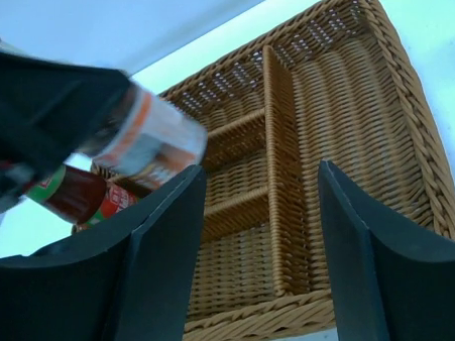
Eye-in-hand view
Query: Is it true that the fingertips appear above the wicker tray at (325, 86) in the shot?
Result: No.
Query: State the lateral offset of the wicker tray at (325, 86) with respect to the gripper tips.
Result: The left/right displacement of the wicker tray at (325, 86) relative to the tool tip is 6.0 cm right.
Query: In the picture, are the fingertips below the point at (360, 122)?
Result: Yes.
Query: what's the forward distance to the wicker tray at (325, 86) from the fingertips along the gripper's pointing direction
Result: The wicker tray at (325, 86) lies ahead of the gripper tips, along the gripper axis, by 21.5 cm.
